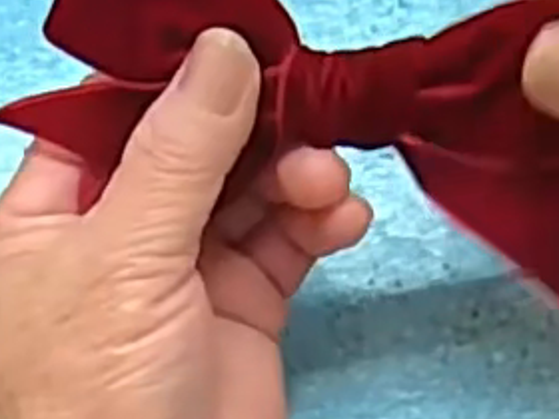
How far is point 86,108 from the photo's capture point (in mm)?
253

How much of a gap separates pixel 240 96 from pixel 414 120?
38 mm

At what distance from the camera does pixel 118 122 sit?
252 mm

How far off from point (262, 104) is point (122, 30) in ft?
0.112

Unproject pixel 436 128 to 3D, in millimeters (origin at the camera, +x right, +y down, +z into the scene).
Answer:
(34, -18, 252)

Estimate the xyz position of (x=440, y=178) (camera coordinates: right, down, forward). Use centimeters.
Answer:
(3.6, -0.7, 25.7)

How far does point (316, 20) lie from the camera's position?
0.345 m

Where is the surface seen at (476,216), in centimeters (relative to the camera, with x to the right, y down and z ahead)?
(4.4, 0.2, 26.0)

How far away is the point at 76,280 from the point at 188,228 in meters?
0.024

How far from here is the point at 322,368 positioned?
312mm

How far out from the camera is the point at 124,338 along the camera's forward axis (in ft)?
0.738

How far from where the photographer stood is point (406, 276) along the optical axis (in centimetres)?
31.9

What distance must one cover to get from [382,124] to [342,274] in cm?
7.9

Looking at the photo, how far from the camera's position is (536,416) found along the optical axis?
1.000 ft

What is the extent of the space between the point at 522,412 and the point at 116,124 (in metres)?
0.133

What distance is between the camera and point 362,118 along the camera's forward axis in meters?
0.248

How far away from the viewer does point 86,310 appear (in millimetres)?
228
